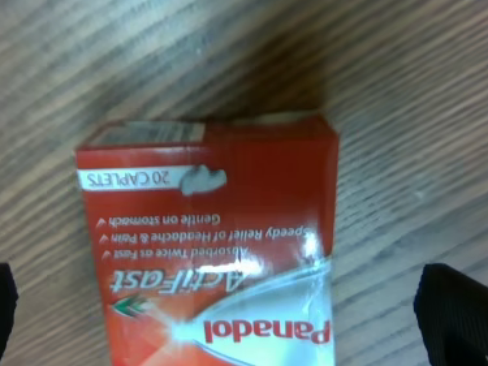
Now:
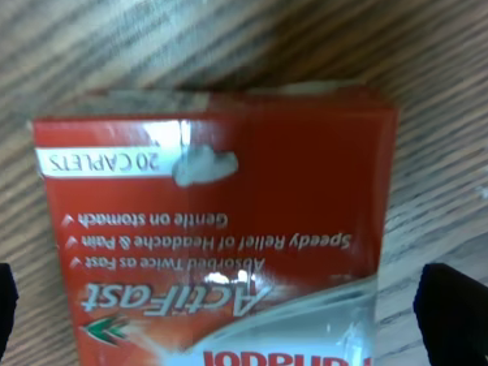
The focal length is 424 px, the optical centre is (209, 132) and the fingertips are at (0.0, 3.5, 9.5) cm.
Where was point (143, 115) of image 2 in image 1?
[157, 143]
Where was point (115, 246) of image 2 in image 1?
[136, 241]
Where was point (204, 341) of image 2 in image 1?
[204, 313]
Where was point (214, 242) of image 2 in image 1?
[210, 236]
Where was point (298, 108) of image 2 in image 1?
[270, 137]
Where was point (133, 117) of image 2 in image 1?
[150, 146]
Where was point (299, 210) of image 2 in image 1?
[272, 211]
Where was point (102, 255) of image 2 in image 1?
[127, 248]
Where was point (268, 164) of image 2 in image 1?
[248, 178]
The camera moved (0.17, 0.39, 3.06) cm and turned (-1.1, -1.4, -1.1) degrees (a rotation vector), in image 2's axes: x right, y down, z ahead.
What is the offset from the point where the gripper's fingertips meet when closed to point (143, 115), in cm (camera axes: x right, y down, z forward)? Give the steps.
Same point in image 1: (157, 143)
Lens distortion: small
Corrected for the turn = (157, 143) rotated by (1.1, 1.4, 1.1) degrees = (167, 134)
Shift in x = 167 − 143 = 24 px
Pixels from centre = 167 − 209 = -42 px
Depth = (focal length × move right − pixels from centre × move ahead) / shift = (424 × 0.17 − (-42) × 3.06) / 24 = (72.08 − (-128.52)) / 24 = 200.6 / 24 = 8.4 cm
Right of the camera = (x − centre x) × depth / focal length = (143 − 209) × 8.4 / 424 = -1.3 cm
Down from the camera = (y − centre y) × depth / focal length = (115 − 132) × 8.4 / 424 = -0.3 cm
Offset = (right, down, depth) − fingertips = (-1.3, -0.3, 8.4) − (0.0, 3.5, 9.5) = (-1.3, -3.8, -1.1) cm
Between the fingers? no
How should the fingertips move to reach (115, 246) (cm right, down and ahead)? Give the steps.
Same point in image 1: (136, 241)
Lens distortion: small
Corrected for the turn = (136, 241) rotated by (1.1, 1.4, 1.1) degrees = (145, 231)
Shift in x = 145 − 115 = 30 px
Pixels from centre = 145 − 209 = -64 px
Depth = (focal length × move right − pixels from centre × move ahead) / shift = (424 × 0.17 − (-64) × 3.06) / 30 = (72.08 − (-195.84)) / 30 = 267.92 / 30 = 8.9 cm
Right of the camera = (x − centre x) × depth / focal length = (115 − 209) × 8.9 / 424 = -2.0 cm
Down from the camera = (y − centre y) × depth / focal length = (246 − 132) × 8.9 / 424 = 2.4 cm
Offset = (right, down, depth) − fingertips = (-2.0, 2.4, 8.9) − (0.0, 3.5, 9.5) = (-2.0, -1.1, -0.6) cm
Between the fingers? maybe
